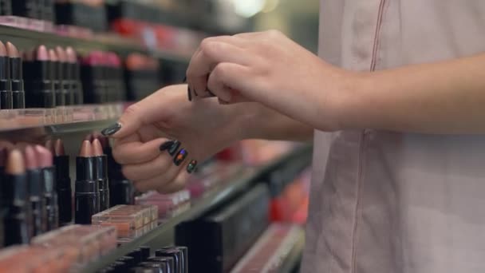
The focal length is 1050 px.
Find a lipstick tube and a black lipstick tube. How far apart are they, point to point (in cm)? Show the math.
Lipstick tube: at (37, 201), depth ≈ 88.4 cm
Black lipstick tube: at (64, 189), depth ≈ 102.4 cm
Offset across the image ≈ 0.3 cm
Depth offset = 102.4 - 88.4 = 14.0 cm
Straight-line distance = √(offset across the image² + depth offset²) = √(0.3² + 14.0²) = 14.0 cm
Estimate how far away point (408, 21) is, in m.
1.017
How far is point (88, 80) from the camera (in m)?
1.352
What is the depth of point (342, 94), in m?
0.940
